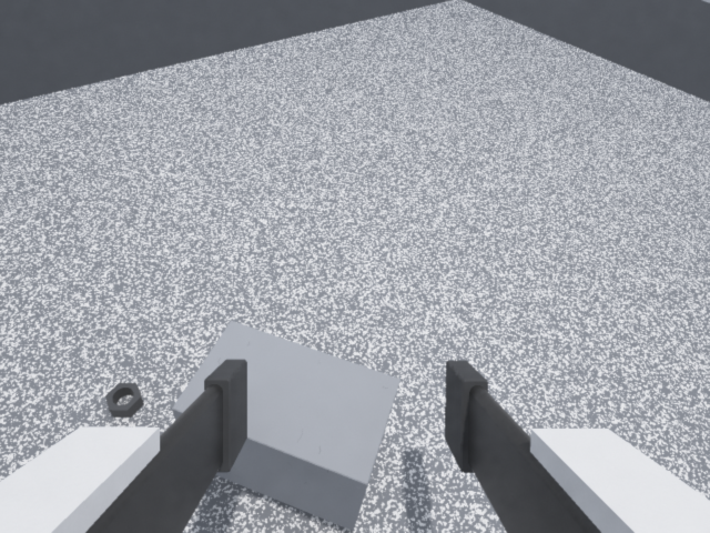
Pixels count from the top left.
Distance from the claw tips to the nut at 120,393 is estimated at 11 centimetres.
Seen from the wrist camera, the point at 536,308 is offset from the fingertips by 11 centimetres right.
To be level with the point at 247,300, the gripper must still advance 10 centimetres.
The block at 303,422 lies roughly 2 centimetres from the fingertips.
